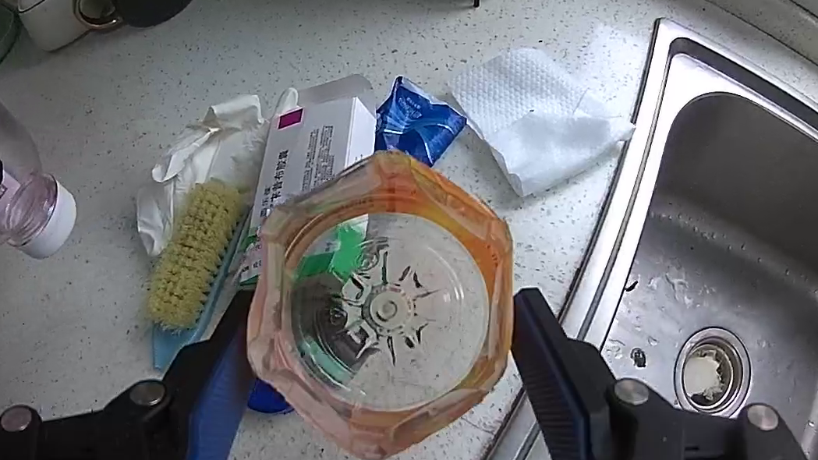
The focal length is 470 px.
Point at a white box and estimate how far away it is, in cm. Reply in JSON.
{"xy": [319, 135], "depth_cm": 25.9}
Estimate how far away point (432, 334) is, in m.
0.090
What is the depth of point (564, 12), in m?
0.365
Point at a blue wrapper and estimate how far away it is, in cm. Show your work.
Pixel: (417, 118)
Edges: (380, 107), (447, 148)
Size in pixels = √((447 − 380)² + (148 − 107)²) = 79 px
Real size ≈ 5.0 cm
Distance from the camera = focal length × real size / size in pixels = 470 × 5.0 / 79 = 29.7 cm
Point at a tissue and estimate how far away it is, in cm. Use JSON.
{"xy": [538, 118], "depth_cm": 29.6}
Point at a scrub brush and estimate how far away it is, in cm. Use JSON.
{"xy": [195, 252], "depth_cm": 25.2}
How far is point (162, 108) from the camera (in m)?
0.342
